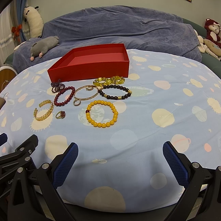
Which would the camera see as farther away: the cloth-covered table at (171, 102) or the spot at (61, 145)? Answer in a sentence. The cloth-covered table at (171, 102) lies farther out.
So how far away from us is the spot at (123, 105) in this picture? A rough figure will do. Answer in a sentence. The camera is 8 in from the spot at (123, 105).
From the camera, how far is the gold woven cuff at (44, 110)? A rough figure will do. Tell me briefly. Roughly 9 in.
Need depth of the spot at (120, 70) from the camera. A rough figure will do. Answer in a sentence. The camera is 10 in from the spot at (120, 70).
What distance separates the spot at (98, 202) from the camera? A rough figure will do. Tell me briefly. Somewhere near 4 in.
